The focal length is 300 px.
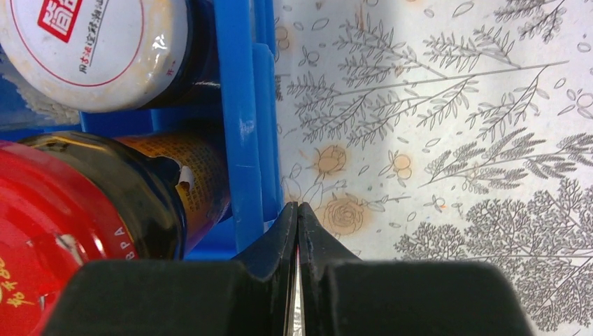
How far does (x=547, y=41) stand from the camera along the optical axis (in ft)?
0.545

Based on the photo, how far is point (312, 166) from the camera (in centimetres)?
19.9

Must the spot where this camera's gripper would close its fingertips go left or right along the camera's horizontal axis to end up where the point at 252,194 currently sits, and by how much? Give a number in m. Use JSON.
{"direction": "left", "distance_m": 0.019}

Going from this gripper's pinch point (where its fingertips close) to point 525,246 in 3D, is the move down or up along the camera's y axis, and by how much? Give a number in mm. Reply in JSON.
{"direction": "down", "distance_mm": 31}

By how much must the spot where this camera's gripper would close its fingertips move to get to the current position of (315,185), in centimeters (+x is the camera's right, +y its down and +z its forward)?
(1.1, -0.9, 5.3)

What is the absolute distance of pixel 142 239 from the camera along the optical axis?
9.7 centimetres

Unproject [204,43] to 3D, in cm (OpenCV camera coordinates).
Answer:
(-3.8, -5.2, 12.2)

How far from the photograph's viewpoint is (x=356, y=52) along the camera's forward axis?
7.07 inches

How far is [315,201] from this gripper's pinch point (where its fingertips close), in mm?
57

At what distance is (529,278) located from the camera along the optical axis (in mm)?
199

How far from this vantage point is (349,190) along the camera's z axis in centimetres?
20.0

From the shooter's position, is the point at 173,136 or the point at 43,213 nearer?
the point at 43,213

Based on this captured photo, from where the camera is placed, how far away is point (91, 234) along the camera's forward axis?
0.082m

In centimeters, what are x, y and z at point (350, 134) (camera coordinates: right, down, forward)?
(3.2, -2.3, 19.2)

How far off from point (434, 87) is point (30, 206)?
0.626 feet

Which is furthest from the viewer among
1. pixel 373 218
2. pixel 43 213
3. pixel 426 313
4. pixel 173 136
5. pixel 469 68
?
pixel 373 218

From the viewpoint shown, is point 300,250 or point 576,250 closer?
point 300,250

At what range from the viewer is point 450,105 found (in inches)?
7.09

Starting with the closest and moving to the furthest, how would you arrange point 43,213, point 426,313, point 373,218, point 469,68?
point 426,313 < point 43,213 < point 469,68 < point 373,218

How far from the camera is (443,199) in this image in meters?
0.194

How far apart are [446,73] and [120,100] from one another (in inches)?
6.62

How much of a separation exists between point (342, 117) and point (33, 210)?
0.504 feet

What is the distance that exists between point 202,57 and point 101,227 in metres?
0.075

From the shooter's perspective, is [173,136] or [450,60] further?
[450,60]

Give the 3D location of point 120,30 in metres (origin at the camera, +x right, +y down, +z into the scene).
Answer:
(-0.058, -0.046, 0.097)

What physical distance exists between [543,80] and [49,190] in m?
0.234

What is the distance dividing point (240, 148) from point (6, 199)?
0.229 ft
